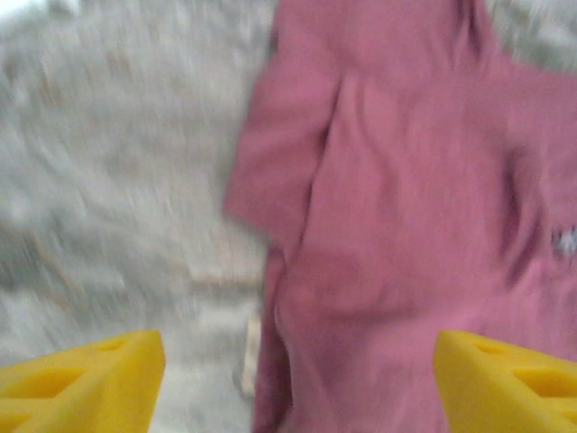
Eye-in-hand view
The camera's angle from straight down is 15 deg.
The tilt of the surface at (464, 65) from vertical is 90 deg.
